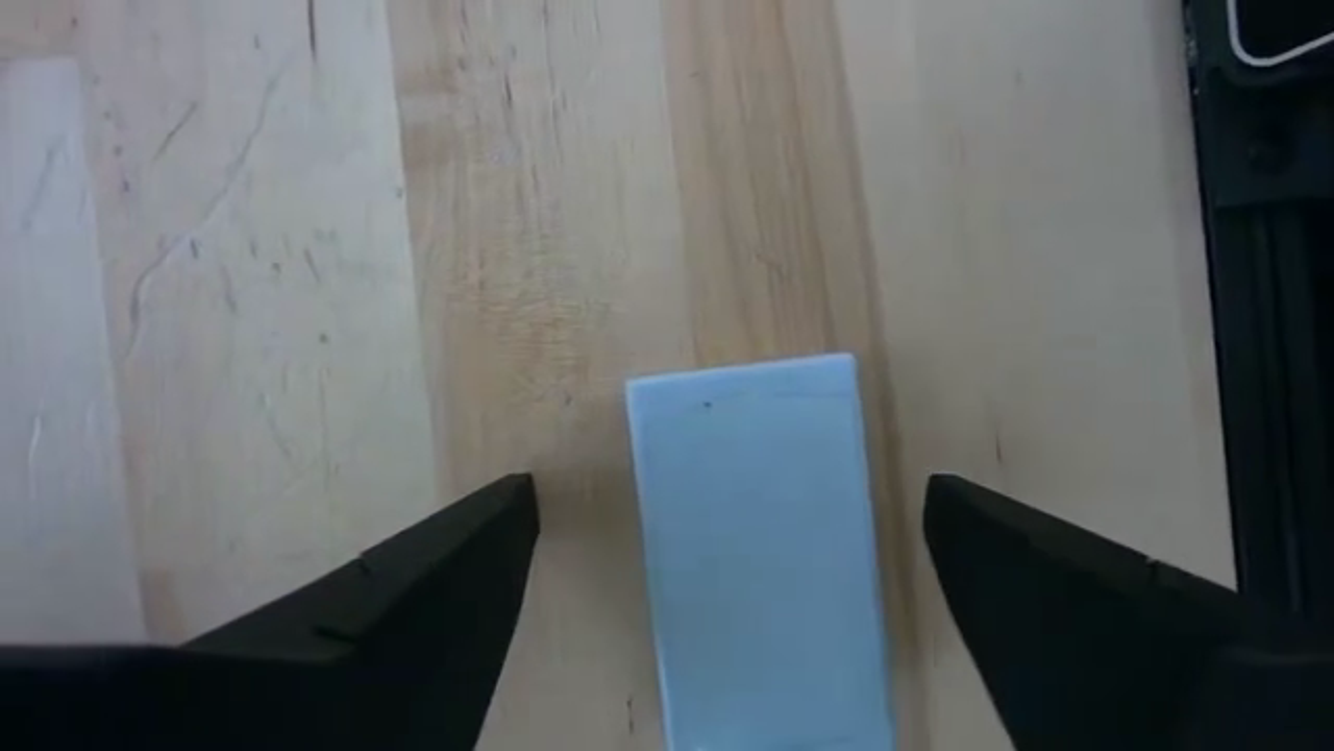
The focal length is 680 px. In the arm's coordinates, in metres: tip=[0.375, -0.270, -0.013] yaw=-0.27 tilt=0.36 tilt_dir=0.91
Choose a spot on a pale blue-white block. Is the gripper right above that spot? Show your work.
Pale blue-white block: pixel (761, 545)
Spot straight below the gripper: (735, 499)
Gap right in the picture: about 0.000 m
Gap up in the picture: about -0.003 m
Picture right, in the arm's axes = (cos(yaw), sin(yaw)) = (cos(-0.27), sin(-0.27)) = (0.964, -0.267)
Picture up, in the arm's axes = (-sin(yaw), cos(yaw)) = (0.267, 0.964)
Move = gap right * picture right + gap up * picture up = 0.000 * (0.964, -0.267) + (-0.003) * (0.267, 0.964) = (-0.001, -0.003) m
New position = tip + move = (0.375, -0.270) + (-0.001, -0.003) = (0.374, -0.273) m
Distance to move = sqrt((-0.001)^2 + (-0.003)^2) = 0.003 m
Lined up (within 0.02 m)? 0.003 < 0.02, so yes
